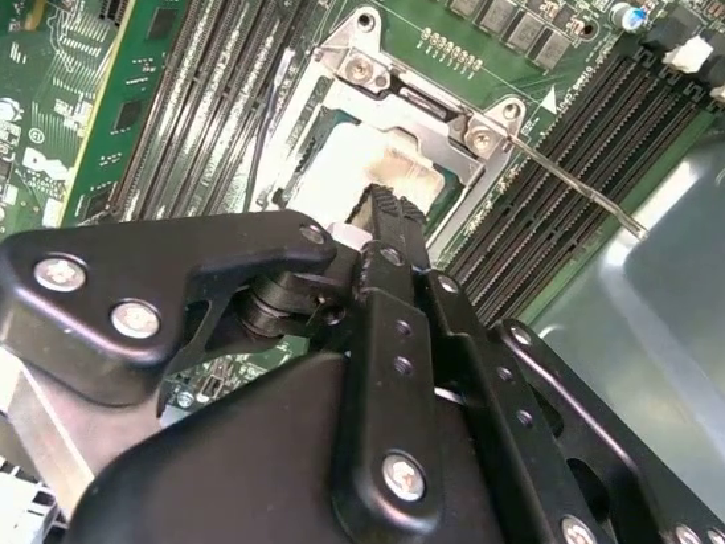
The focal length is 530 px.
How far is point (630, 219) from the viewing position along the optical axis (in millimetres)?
197

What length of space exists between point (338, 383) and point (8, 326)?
45 millimetres

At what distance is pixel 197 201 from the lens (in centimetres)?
19.1

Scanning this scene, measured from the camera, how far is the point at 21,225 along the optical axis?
19.8cm

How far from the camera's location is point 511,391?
0.09m

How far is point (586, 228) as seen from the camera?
198mm

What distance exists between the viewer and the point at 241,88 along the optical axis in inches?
6.65

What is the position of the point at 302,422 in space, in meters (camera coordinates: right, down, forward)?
(-0.008, 0.020, 0.071)

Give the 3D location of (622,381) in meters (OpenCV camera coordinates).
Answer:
(0.084, 0.035, 0.172)

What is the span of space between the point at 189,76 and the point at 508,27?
4.01 inches

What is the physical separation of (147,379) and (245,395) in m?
0.01

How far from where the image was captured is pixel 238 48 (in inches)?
6.38

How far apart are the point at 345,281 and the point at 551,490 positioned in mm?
58

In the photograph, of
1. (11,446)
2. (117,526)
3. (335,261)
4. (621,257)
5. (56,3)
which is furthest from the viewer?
(621,257)

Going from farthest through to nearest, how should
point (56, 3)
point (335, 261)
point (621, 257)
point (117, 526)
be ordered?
point (621, 257), point (56, 3), point (335, 261), point (117, 526)

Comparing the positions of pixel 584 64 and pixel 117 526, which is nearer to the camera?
pixel 117 526

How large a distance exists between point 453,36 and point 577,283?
108 millimetres

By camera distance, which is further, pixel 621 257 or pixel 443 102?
pixel 621 257

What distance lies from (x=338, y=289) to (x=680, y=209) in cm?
13.8

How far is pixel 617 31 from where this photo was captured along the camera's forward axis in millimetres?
162

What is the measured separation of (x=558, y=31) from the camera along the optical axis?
16.2 centimetres

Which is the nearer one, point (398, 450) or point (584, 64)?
point (398, 450)

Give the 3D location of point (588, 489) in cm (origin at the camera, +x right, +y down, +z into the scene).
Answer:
(4.2, 4.0, 9.9)
